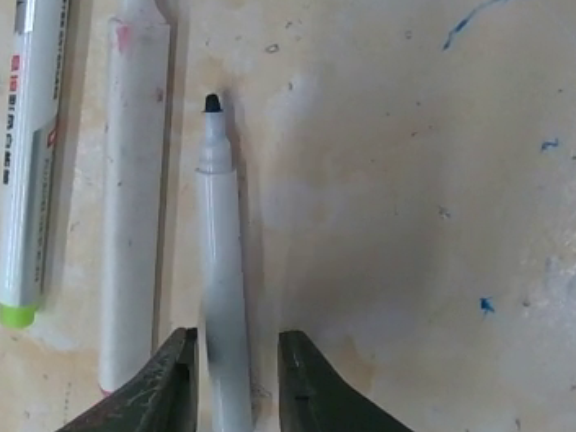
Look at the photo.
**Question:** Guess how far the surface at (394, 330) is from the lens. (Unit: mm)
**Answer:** The surface at (394, 330) sits about 143 millimeters away.

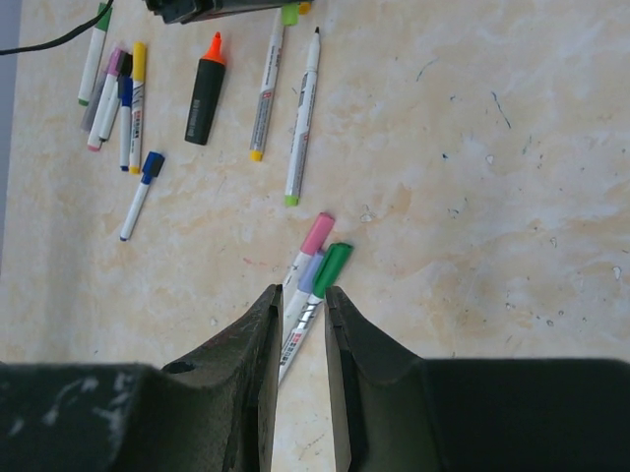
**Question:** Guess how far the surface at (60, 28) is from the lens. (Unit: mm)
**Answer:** The surface at (60, 28) sits about 536 millimeters away.

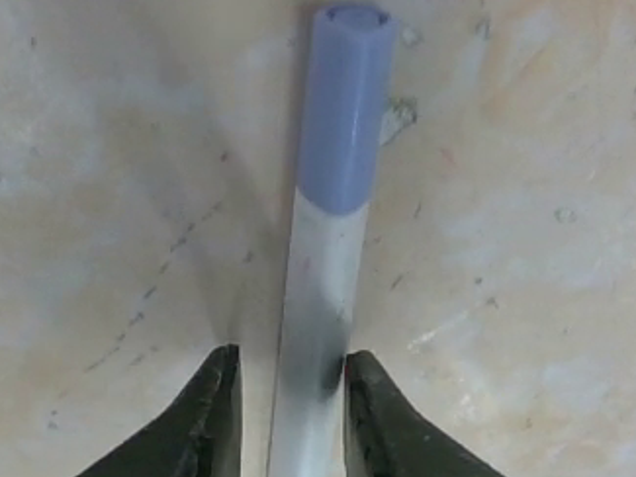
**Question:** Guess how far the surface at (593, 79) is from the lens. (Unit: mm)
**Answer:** The surface at (593, 79) sits about 127 millimeters away.

